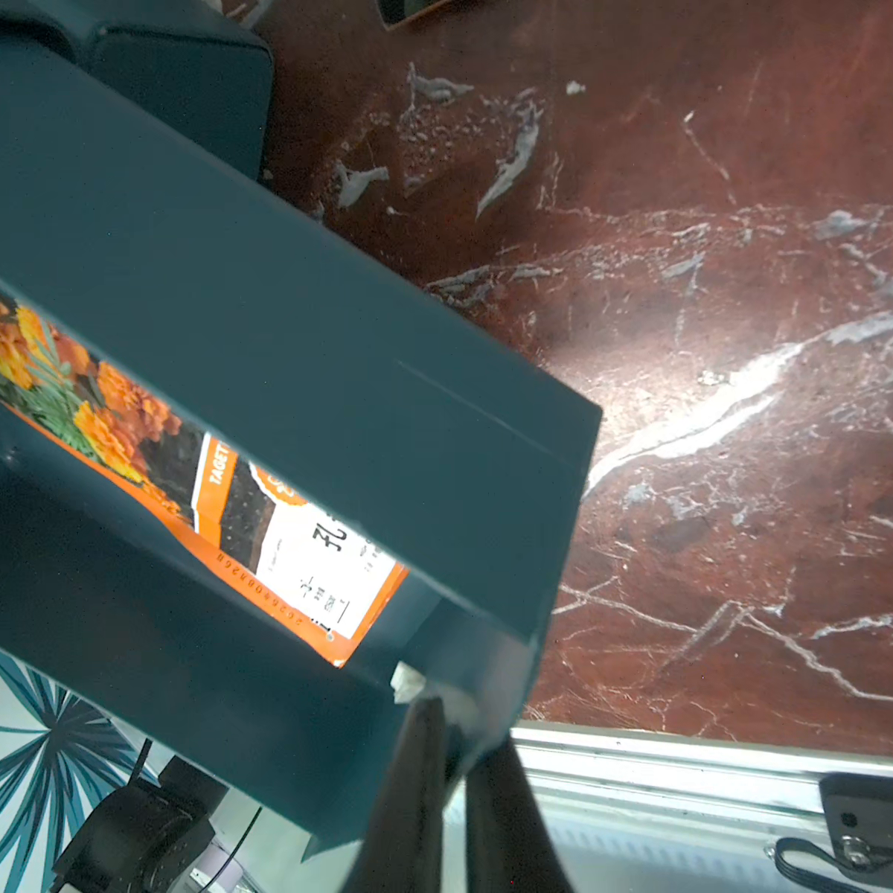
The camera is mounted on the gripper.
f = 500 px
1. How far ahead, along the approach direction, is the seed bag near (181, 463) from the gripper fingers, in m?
Around 0.079m.
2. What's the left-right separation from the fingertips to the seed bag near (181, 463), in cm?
8.9cm to the left.
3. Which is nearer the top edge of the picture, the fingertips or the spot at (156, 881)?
The fingertips.
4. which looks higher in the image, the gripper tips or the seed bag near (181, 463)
The seed bag near (181, 463).
